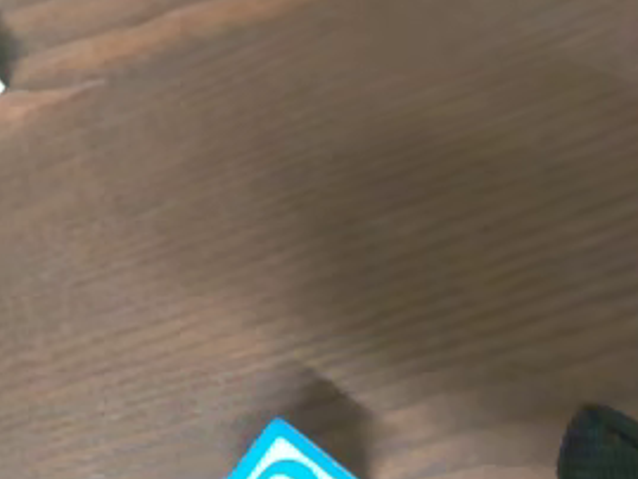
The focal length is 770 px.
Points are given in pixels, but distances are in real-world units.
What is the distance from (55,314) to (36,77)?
99 mm

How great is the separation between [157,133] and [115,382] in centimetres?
9.1

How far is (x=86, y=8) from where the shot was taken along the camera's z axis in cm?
29.8

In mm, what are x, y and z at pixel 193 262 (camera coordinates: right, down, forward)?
(-43, 8, 260)

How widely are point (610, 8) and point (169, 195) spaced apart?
0.531 ft

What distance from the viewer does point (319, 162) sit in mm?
267

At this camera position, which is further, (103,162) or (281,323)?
(103,162)

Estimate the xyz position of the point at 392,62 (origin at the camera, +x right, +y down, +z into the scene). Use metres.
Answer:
(0.025, -0.062, 0.276)

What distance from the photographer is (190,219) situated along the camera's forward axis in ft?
0.87

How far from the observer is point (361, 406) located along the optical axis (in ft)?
0.79

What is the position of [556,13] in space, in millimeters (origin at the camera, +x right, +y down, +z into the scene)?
(79, -78, 276)

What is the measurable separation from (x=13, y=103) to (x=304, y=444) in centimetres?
17.7

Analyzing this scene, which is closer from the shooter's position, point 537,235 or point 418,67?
point 537,235

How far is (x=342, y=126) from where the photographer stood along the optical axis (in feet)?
0.89

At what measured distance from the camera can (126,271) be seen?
0.857ft

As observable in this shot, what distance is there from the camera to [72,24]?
0.30 meters

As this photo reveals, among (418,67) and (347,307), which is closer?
(347,307)

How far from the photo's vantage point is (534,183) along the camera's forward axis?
0.846 ft

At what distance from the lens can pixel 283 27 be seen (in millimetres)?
285

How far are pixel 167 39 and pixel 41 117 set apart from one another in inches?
2.27

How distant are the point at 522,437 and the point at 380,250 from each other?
6.7 cm
